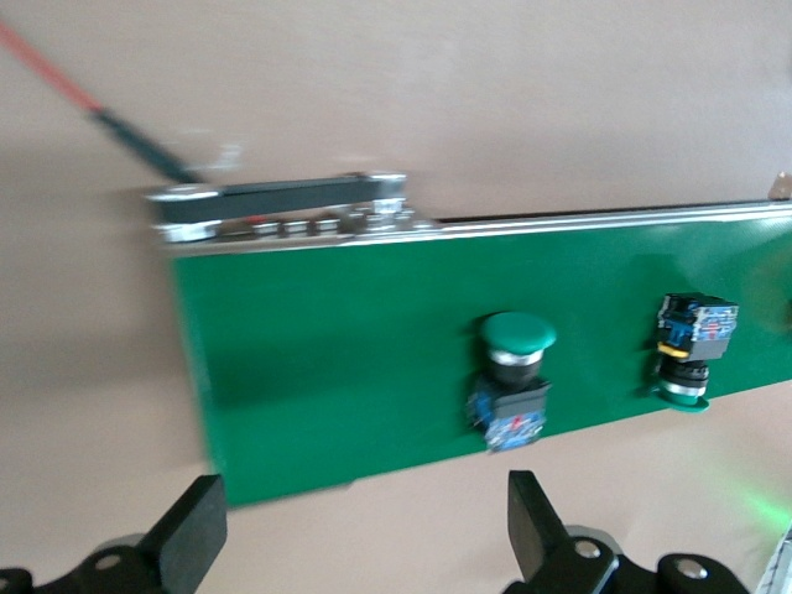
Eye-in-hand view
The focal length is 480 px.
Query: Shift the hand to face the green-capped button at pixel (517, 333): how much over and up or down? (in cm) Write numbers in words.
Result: right eight centimetres; up three centimetres
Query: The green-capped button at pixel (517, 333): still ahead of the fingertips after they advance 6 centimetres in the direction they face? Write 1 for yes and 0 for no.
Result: 1
